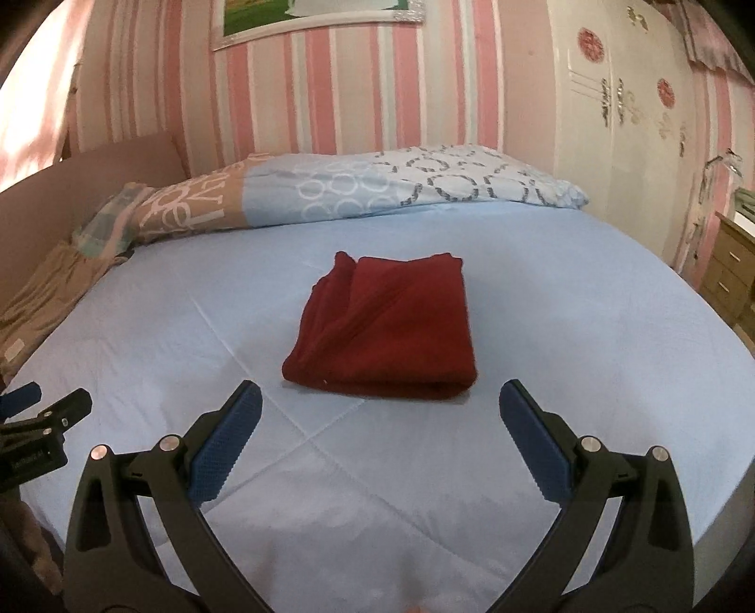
**Question:** distance from the folded dark red garment seen at (387, 326) to the patterned pillow seen at (368, 189) in centimetres?
**Answer:** 62.8 cm

**Question:** check: width of the folded dark red garment seen at (387, 326) < 10 cm?
**Answer:** Nope

**Question:** Is the patterned pillow seen at (368, 189) nearer to the camera than the folded dark red garment seen at (387, 326), or the other way round?
**Answer:** The folded dark red garment

